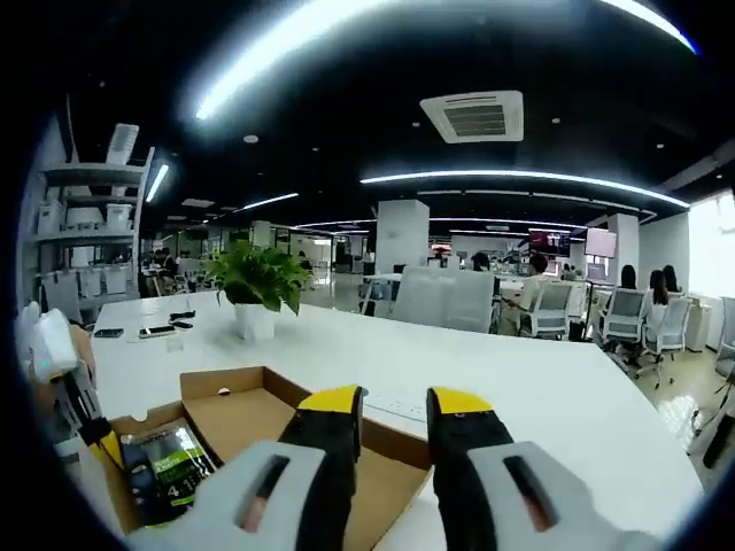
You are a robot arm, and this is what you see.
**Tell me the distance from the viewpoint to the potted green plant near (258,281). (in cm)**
roughly 65.4 cm

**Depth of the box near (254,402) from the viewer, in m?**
roughly 0.283 m

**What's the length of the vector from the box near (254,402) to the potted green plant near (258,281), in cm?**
roughly 45.2 cm

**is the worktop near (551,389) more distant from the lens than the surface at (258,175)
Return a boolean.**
false

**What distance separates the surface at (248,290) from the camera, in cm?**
roughly 63.8 cm

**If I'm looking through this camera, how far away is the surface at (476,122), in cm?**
roughly 194.4 cm

